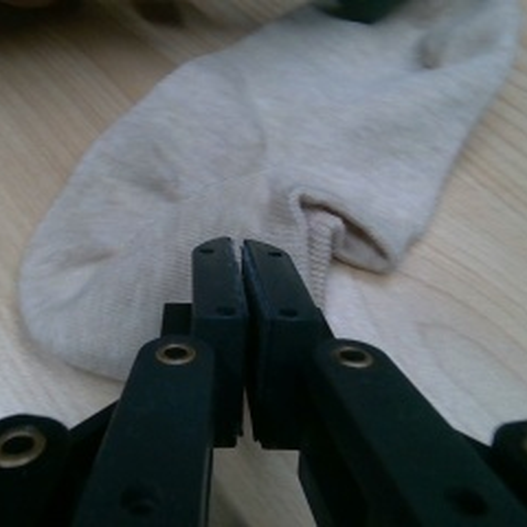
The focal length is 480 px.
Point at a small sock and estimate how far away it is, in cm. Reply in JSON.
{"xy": [286, 148], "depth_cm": 12.5}
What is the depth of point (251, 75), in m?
0.152
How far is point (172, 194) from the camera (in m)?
0.119
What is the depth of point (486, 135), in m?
0.144
